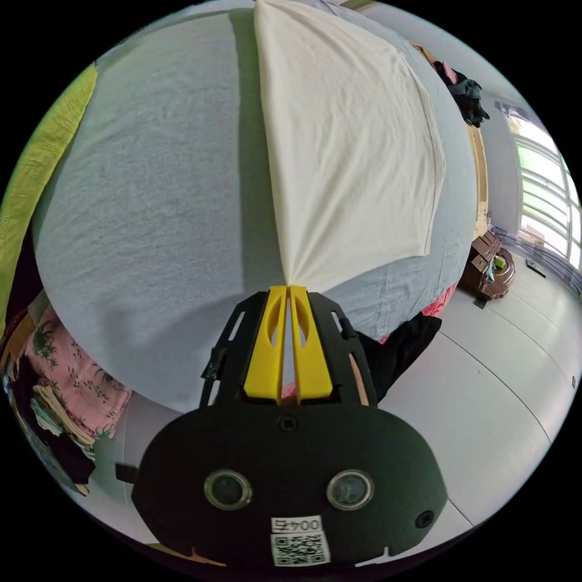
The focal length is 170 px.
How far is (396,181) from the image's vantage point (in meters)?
0.27

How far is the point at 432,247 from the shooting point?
0.43 metres

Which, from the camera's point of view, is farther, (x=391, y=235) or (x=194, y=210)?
(x=391, y=235)

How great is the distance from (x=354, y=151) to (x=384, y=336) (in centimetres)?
53.0

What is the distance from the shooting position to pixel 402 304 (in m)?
0.48

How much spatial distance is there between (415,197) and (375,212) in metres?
0.15

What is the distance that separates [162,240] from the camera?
17.8cm

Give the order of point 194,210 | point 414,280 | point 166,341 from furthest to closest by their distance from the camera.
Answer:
point 414,280
point 166,341
point 194,210

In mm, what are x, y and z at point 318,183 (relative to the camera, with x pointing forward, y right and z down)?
(223, 40, -170)

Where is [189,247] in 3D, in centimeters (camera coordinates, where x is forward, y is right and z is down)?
(19.7, -13.7, -6.6)

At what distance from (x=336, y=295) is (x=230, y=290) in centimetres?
20.8

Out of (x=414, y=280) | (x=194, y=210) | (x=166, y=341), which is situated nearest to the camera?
(x=194, y=210)

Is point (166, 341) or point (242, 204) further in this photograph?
point (166, 341)

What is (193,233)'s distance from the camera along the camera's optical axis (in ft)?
0.63

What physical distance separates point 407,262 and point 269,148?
0.42 meters

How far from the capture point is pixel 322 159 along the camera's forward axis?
20.6cm

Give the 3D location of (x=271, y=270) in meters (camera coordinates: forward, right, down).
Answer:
(0.260, -0.032, -0.041)

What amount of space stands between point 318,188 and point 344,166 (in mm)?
67

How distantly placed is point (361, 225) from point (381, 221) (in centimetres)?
5.8

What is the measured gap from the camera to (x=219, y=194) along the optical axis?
184 millimetres

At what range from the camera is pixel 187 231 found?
0.19 meters

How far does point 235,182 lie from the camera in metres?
0.18
